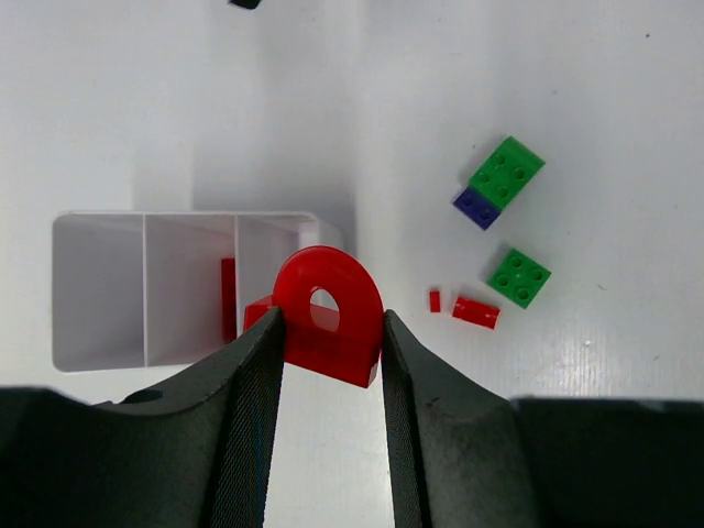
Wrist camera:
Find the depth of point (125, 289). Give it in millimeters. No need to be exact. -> 303
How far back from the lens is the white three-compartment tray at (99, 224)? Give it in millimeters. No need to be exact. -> 276
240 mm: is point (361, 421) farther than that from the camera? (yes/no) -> Yes
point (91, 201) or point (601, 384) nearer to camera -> point (601, 384)
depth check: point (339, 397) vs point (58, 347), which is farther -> point (339, 397)
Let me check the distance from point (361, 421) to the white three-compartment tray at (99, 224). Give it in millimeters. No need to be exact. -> 235
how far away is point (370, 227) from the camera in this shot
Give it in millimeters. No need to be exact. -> 343
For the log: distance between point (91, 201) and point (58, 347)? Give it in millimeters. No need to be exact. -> 206
